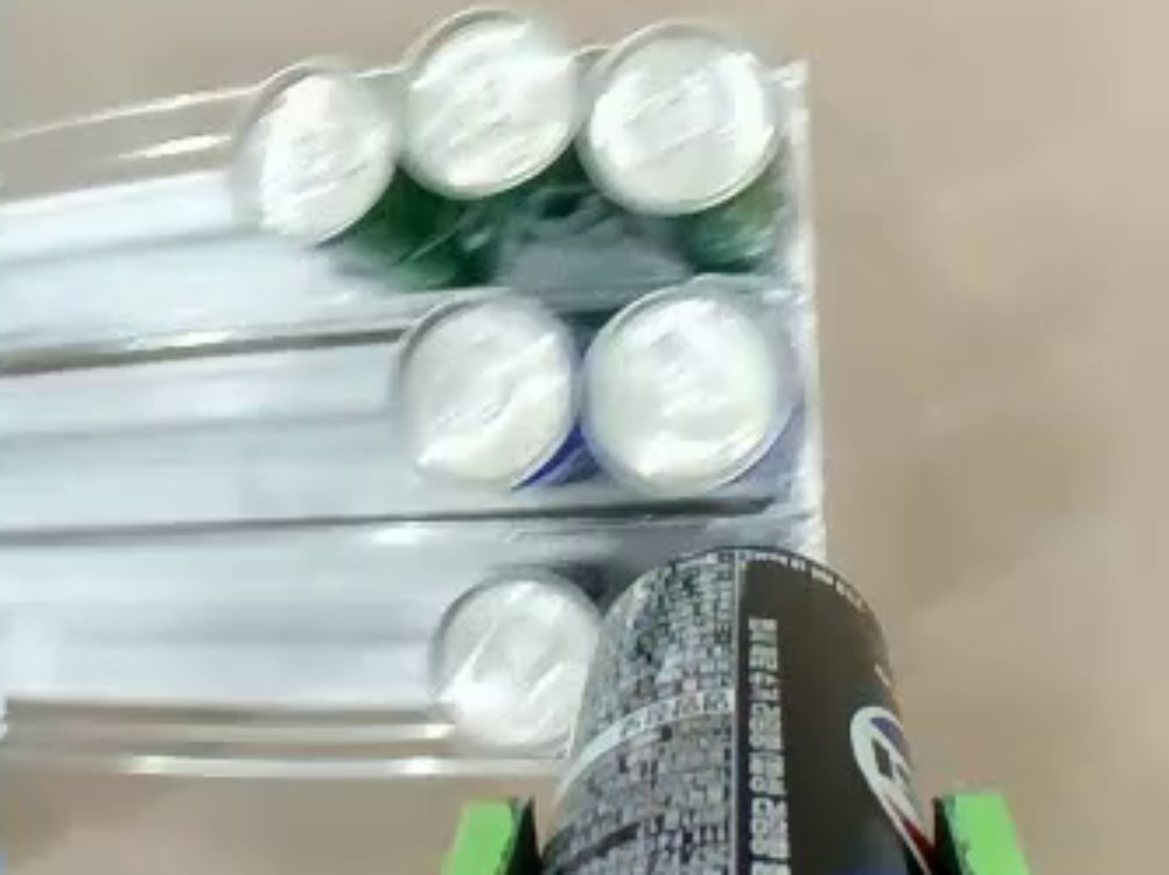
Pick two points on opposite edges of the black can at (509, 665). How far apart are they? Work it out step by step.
True size ~ 5.1 cm
Edges: (493, 750), (528, 575)
Size in the image = sqrt((528 - 493)**2 + (750 - 575)**2) = 178 px
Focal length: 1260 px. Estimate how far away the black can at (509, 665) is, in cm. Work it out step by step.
Depth = focal length * true size / size in the image = 1260 * 5.1 / 178 = 36.1 cm
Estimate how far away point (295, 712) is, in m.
0.476
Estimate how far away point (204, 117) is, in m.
0.481
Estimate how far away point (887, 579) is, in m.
0.457
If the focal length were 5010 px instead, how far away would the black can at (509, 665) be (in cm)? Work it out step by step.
Depth = focal length * true size / size in the image = 5010 * 5.1 / 178 = 143.5 cm
